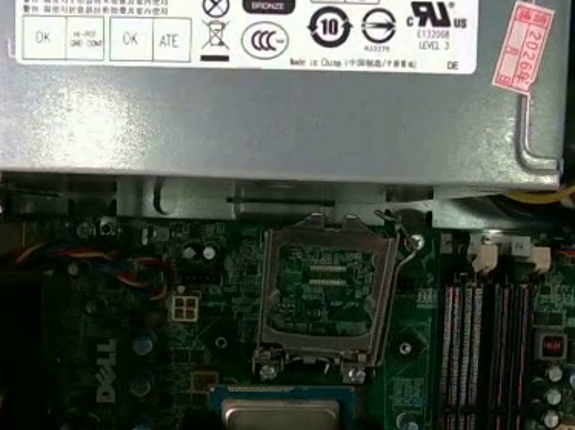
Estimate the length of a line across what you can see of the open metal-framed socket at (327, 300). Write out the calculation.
Actual size ≈ 4.9 cm
Opposite edges: (261, 293), (388, 307)
Apparent size = √((388 - 261)² + (307 - 293)²) = 128 px
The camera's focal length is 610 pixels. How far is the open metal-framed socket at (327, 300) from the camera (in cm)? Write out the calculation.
Distance from the camera = focal length × actual size / apparent size = 610 × 4.9 / 128 = 23.4 cm
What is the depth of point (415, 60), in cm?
10.2
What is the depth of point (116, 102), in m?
0.102
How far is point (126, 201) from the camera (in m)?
0.254
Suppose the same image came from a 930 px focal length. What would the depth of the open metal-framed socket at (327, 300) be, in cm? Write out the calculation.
Distance from the camera = focal length × actual size / apparent size = 930 × 4.9 / 128 = 35.6 cm
